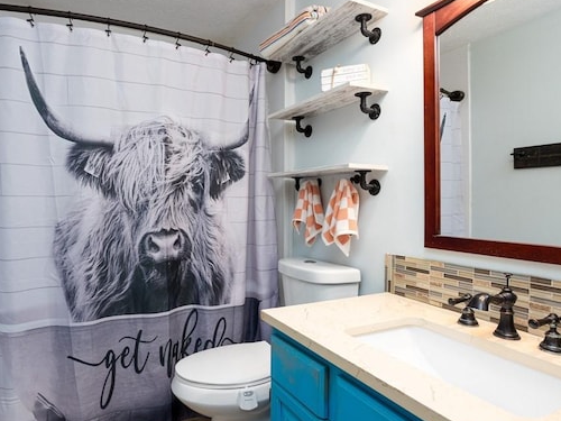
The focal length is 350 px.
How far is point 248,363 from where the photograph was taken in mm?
1497

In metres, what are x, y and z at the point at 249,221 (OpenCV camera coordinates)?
(-0.18, 0.06, 1.95)

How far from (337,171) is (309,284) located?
501 millimetres

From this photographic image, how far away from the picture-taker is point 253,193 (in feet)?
6.38

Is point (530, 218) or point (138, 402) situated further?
point (138, 402)

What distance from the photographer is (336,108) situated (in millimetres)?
1664

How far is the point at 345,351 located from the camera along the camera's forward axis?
829 mm

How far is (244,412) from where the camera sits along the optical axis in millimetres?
1341

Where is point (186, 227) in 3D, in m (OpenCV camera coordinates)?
(-0.48, 0.08, 1.75)

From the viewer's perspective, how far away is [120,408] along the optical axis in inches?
64.8

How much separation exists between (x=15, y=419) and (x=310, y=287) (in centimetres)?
136

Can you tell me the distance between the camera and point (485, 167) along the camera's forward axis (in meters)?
1.11

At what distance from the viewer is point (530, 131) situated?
3.29ft

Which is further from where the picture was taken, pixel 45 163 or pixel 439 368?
pixel 45 163

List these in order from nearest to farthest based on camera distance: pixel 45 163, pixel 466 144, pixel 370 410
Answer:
pixel 370 410
pixel 466 144
pixel 45 163

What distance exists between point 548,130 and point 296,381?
3.11 feet

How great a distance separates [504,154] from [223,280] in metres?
1.35

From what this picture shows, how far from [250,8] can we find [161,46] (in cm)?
73

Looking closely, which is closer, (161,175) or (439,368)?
(439,368)

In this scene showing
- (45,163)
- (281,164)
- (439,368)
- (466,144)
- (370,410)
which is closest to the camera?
(370,410)

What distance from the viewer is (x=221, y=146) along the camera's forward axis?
1.83m

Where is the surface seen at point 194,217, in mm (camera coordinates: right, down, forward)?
(-440, 33, 1763)

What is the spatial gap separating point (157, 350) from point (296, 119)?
1.38m
